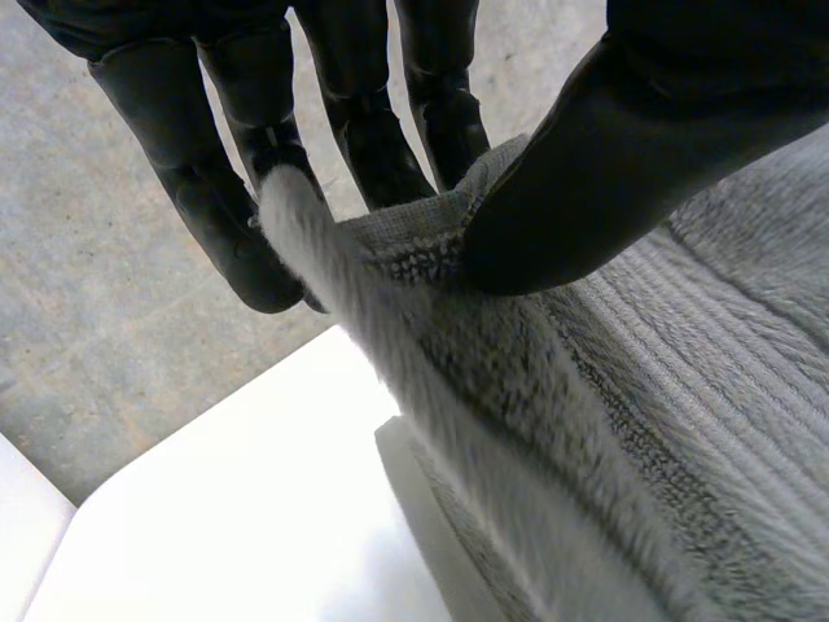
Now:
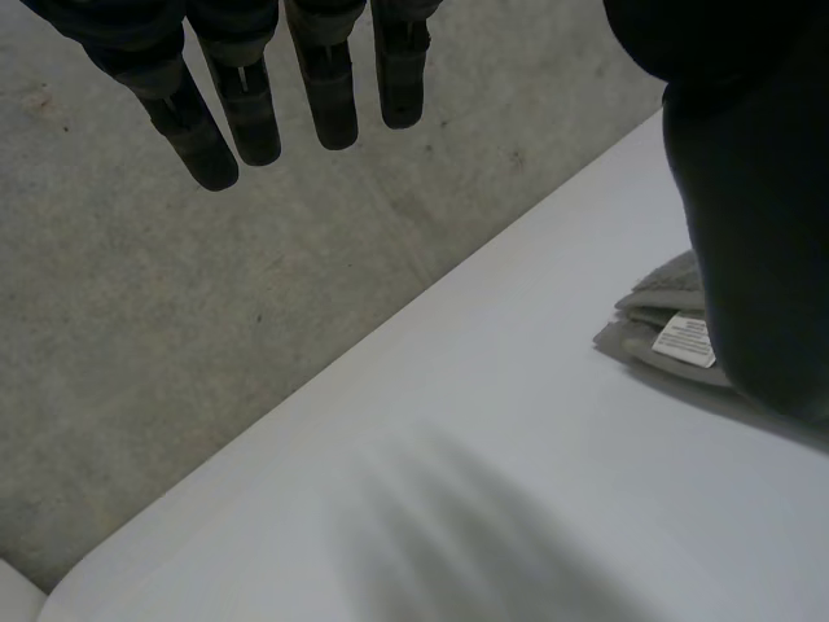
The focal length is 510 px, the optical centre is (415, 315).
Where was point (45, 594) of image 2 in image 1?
[75, 506]
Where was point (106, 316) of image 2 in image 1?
[152, 223]
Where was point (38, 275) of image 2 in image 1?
[85, 172]
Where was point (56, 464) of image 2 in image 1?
[91, 374]
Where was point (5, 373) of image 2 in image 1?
[46, 273]
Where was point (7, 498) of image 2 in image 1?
[41, 404]
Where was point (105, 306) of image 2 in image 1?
[151, 212]
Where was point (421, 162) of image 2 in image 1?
[483, 94]
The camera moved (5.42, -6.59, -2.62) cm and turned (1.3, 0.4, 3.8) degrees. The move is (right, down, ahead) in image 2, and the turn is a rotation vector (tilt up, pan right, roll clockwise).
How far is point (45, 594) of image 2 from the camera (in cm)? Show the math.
Match in image 1: (75, 506)
Lens distortion: small
Corrected for the turn = (75, 506) rotated by (-1.3, -0.4, -3.8) degrees = (81, 543)
Disparity in y = 543 - 594 = -51 px
Pixels from centre = 543 - 315 = 228 px
Depth = (focal length * move down - pixels from centre * move ahead) / disparity = (510 * (-6.59) - 228 * (-2.62)) / (-51) = (-3360.9 - (-597.36)) / (-51) = -2763.54 / (-51) = 54.2 cm
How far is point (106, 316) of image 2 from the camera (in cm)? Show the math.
Match in image 1: (152, 223)
Lens distortion: small
Corrected for the turn = (152, 223) rotated by (-1.3, -0.4, -3.8) degrees = (143, 252)
Disparity in y = 252 - 316 = -64 px
Pixels from centre = 252 - 315 = -63 px
Depth = (focal length * move down - pixels from centre * move ahead) / disparity = (510 * (-6.59) - (-63) * (-2.62)) / (-64) = (-3360.9 - 165.06) / (-64) = -3525.96 / (-64) = 55.1 cm
